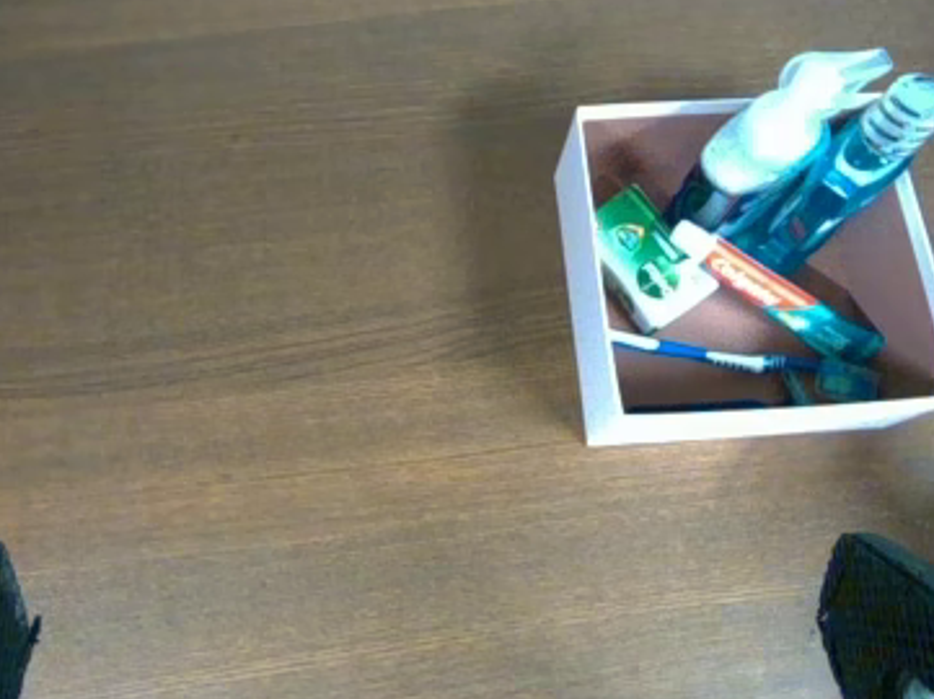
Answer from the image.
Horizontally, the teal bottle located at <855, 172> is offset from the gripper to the right.
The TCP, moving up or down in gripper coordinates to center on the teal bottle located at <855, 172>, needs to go 69 millimetres down.
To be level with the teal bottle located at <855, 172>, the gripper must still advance 355 millimetres.
